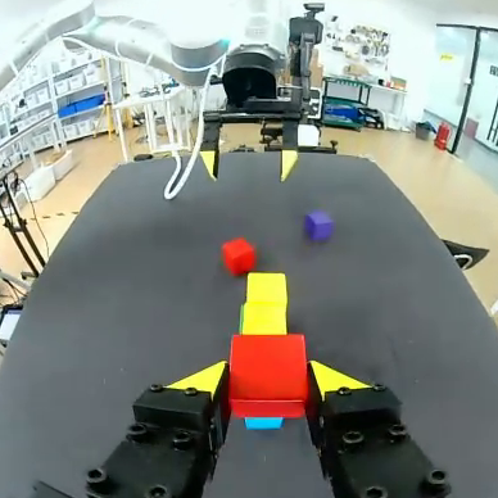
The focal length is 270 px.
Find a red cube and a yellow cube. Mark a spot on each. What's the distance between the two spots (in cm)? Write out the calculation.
Red cube: pixel (239, 253), depth ≈ 32.6 cm
Yellow cube: pixel (265, 288), depth ≈ 21.0 cm
Difference in the image plane ≈ 4.9 cm
Depth difference = 32.6 − 21.0 = 11.6 cm
Distance = √(difference in the image plane² + depth difference²) = √(4.9² + 11.6²) = 12.6 cm
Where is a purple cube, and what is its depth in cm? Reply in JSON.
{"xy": [318, 223], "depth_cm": 37.9}
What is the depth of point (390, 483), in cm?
4.2
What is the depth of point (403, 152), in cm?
314.6
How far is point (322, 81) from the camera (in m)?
3.204
